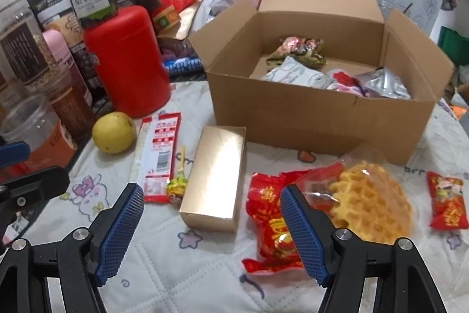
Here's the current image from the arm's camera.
With two side-by-side cameras at this spot, which would have the bigger pixel offset between views: the red canister or the waffle pack?
=> The waffle pack
If they were exactly equal in size, which would fill less of the frame: the red canister or the waffle pack?
=> The red canister
Moving the red canister which way, right or left, would make it less off-centre in the picture?
=> Right
In image terms, which way, left or right, should the gripper shift to go from the waffle pack over to the lemon?
=> Left
If the wrist rolled 180 degrees so the camera is upside down, would the long red-and-white sachet at <158, 154> show up to the right or left of the waffle pack?
=> Right
